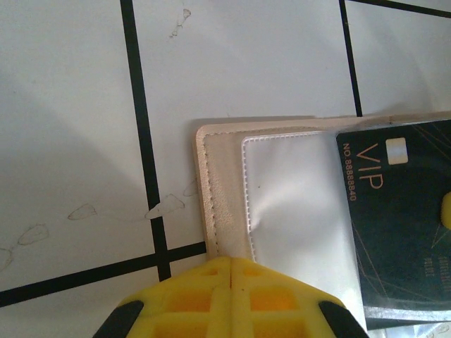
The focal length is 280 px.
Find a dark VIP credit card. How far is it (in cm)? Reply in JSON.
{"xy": [397, 167], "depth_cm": 12.0}
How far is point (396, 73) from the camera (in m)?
0.144
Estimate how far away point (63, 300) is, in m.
0.077
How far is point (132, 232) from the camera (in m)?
0.086
